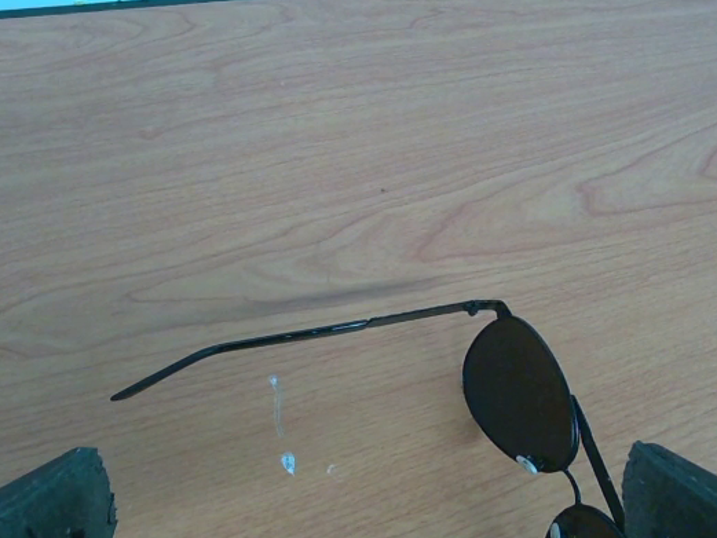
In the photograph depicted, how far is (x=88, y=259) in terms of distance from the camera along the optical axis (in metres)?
0.243

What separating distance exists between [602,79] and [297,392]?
29.5 centimetres

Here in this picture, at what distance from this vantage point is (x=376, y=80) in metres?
0.329

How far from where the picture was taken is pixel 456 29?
0.367m

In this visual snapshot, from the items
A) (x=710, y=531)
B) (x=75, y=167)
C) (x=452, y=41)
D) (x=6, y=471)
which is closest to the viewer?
(x=710, y=531)

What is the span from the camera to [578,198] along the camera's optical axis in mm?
305

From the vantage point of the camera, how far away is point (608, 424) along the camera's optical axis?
0.239 meters

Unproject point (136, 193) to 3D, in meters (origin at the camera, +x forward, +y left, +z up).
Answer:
(0.264, 0.109, 0.037)

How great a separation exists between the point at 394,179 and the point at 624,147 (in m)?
0.152

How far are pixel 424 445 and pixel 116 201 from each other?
18.3 centimetres

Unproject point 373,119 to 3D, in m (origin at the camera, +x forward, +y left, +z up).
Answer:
(0.313, -0.009, 0.086)

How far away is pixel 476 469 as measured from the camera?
0.220m

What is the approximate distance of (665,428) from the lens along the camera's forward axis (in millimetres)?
241

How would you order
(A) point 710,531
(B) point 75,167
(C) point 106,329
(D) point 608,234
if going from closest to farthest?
(A) point 710,531 < (C) point 106,329 < (B) point 75,167 < (D) point 608,234

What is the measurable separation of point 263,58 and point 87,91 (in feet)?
0.330

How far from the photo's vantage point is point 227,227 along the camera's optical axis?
0.262 meters

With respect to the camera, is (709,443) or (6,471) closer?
(6,471)

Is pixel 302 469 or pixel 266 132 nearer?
pixel 302 469

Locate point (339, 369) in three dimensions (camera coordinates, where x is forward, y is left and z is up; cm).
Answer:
(23.4, 0.8, -4.4)

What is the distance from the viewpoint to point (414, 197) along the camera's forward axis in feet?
0.945

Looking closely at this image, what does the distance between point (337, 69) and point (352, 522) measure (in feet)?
0.827

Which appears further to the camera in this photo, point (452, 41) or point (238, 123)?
point (452, 41)

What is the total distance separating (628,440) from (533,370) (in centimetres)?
7.9
